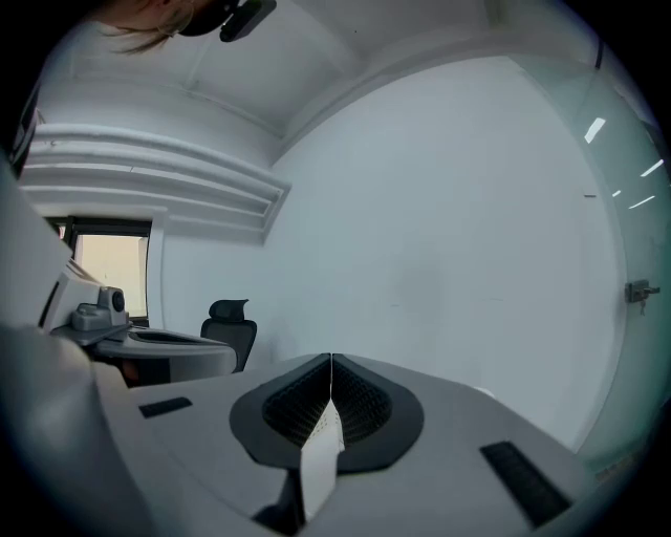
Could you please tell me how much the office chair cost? I'm sorry, but the chair's price can't be told from this photo.
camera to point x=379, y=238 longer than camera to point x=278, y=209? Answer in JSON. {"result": false}
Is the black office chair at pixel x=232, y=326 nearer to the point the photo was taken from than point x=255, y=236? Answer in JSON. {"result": true}
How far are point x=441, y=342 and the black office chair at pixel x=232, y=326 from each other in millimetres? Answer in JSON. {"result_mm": 1182}
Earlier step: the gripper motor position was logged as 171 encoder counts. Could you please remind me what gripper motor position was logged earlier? The gripper motor position was logged as 171 encoder counts.
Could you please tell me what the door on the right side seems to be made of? Glass, by the look of it
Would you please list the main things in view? There is an office chair, a window, a glass door with a lock, white walls, pipes along the wall, some white equipment and the gripper with its dark jaws.
